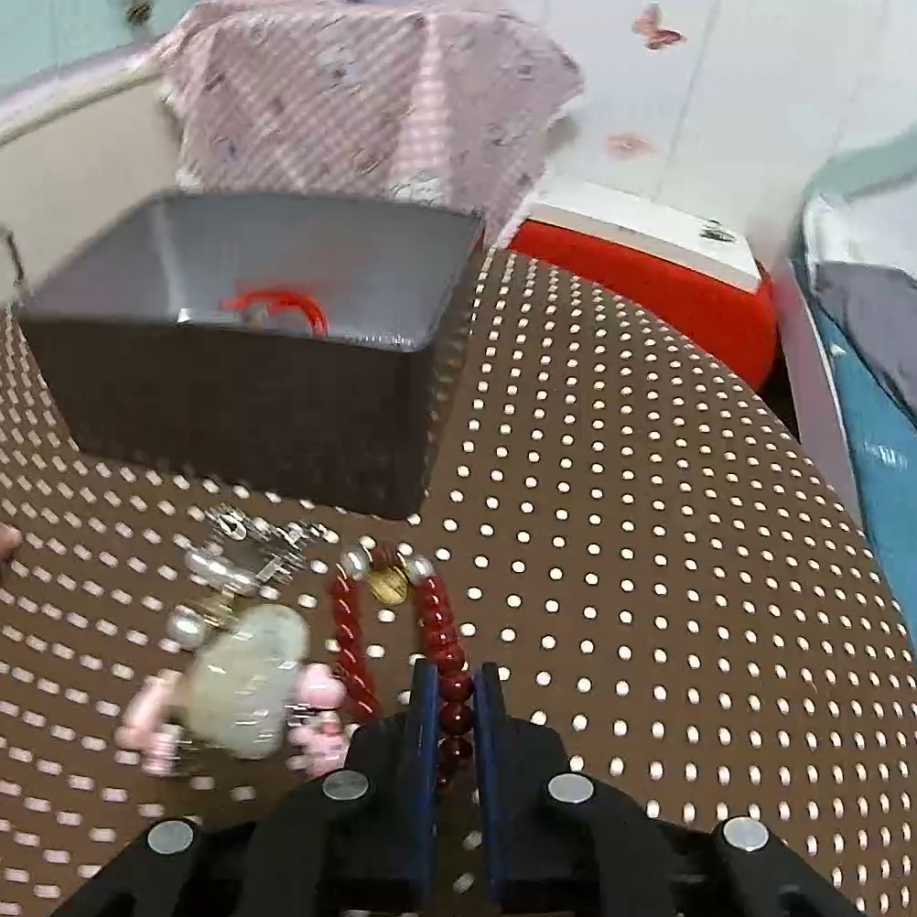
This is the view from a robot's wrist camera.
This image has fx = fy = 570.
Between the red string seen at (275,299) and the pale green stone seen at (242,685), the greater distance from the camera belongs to the red string.
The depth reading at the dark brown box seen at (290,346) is 0.138 meters.
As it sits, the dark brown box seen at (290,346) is 0.060 meters tall.
